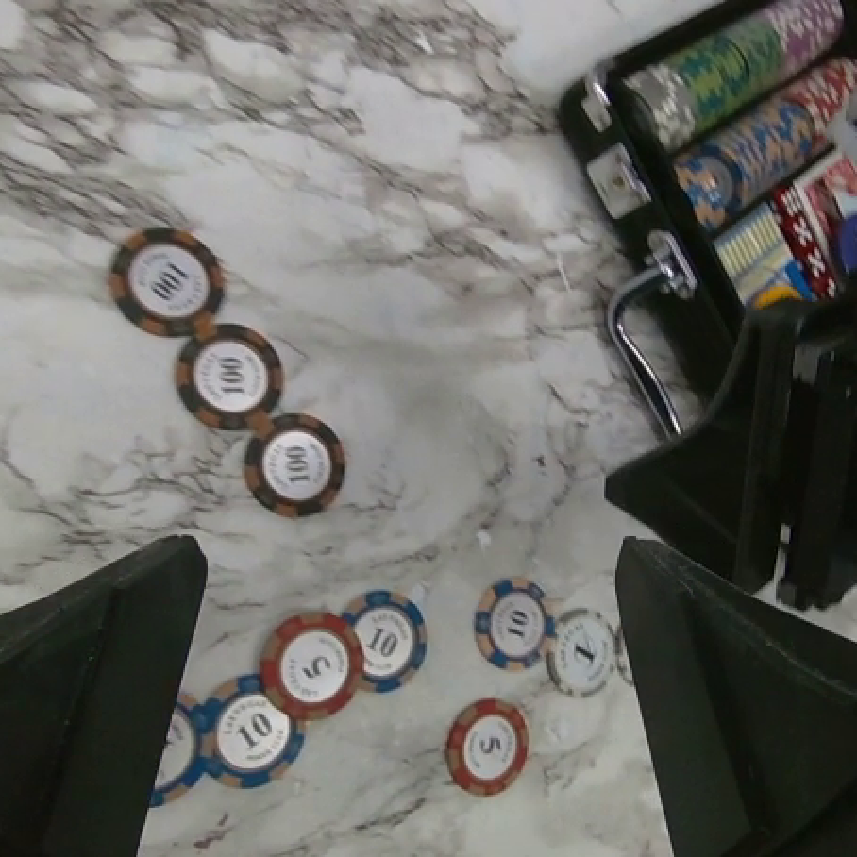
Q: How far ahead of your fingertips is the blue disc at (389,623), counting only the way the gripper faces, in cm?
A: 6.0 cm more.
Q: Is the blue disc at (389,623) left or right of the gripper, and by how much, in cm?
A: Just about 1.3 cm left.
